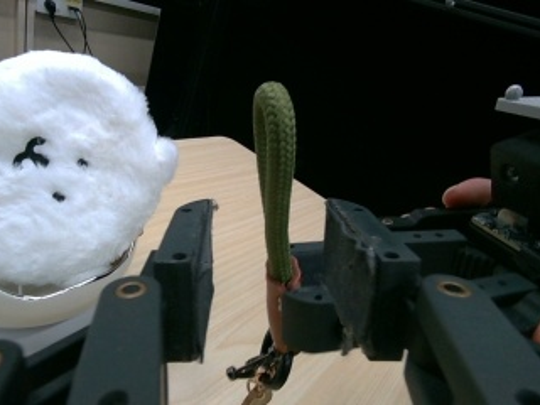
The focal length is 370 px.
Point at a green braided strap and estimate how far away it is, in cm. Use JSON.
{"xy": [272, 108], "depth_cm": 10.7}
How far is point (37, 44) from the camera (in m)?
1.419
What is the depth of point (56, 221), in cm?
21.8
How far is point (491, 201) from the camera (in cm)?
17.2
